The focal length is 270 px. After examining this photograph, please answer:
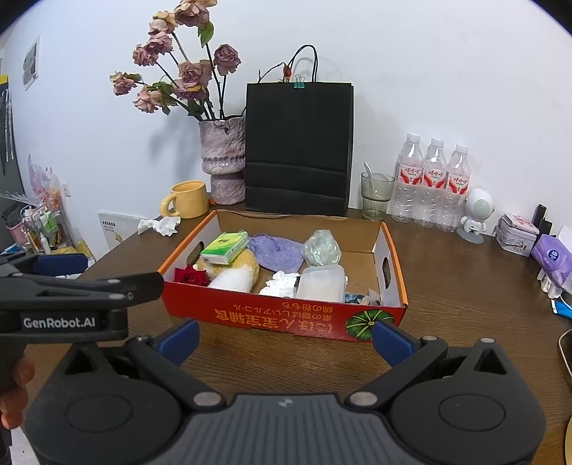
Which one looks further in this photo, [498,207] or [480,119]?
[498,207]

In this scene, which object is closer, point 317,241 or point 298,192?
point 317,241

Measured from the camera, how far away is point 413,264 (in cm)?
48.8

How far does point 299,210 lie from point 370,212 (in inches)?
7.07

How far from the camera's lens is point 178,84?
21.87 inches

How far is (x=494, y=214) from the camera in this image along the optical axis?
1.873 ft

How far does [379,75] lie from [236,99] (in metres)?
0.398

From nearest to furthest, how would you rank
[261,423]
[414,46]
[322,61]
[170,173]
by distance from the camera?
[261,423] < [414,46] < [322,61] < [170,173]

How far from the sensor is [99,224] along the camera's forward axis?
1.207m

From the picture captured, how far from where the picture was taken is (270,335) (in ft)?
1.133

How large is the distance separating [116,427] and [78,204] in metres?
1.719

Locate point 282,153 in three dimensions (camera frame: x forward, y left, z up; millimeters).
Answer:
(593, 12, 244)

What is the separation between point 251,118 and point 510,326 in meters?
0.696

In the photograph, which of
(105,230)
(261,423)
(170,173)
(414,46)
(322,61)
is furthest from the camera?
(105,230)

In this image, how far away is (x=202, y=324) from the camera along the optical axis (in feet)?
1.178

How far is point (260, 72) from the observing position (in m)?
0.592

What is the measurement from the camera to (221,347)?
1.075 ft

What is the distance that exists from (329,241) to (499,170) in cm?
53.6

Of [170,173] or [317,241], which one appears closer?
[317,241]

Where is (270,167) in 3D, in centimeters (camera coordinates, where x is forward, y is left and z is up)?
(62.0, 4.2, 21.7)

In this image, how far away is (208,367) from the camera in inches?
11.82

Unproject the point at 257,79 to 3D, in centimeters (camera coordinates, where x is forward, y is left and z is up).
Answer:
(60.6, 8.2, 48.2)

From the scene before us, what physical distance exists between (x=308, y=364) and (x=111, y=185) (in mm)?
1198
